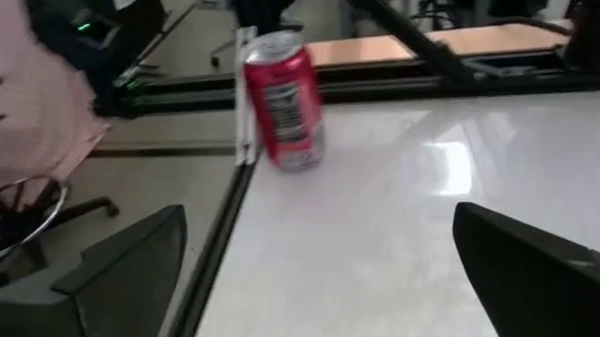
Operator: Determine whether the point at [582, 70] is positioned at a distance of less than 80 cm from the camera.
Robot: yes
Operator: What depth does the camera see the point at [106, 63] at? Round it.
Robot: 50 cm
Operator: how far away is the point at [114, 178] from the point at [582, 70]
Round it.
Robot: 188 cm
